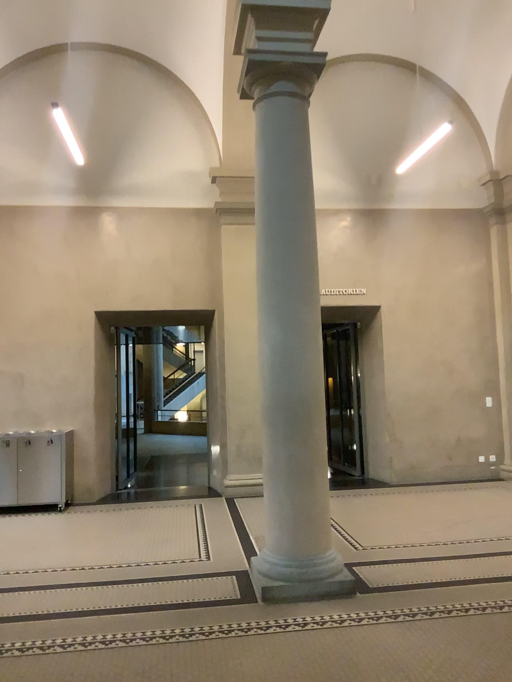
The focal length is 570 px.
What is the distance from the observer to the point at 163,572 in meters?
4.61

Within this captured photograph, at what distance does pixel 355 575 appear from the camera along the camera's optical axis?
14.7 ft

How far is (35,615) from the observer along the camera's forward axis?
381 centimetres

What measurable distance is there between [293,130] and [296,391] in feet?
6.99

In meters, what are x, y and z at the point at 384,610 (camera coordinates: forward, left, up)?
(3.80, -0.87, -1.86)

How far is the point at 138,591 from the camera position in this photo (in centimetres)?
424

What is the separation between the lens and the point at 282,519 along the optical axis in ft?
14.3

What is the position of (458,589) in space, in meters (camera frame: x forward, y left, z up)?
(4.16, -1.50, -1.88)

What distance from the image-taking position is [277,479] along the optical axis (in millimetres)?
4418

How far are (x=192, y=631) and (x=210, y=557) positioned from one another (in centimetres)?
138

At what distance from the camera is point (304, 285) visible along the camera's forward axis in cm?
447

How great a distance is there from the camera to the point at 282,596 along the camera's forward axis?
4.09 m

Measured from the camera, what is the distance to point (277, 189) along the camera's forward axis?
4.57 m

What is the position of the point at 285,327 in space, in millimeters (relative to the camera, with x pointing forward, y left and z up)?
(4453, -240, 46)
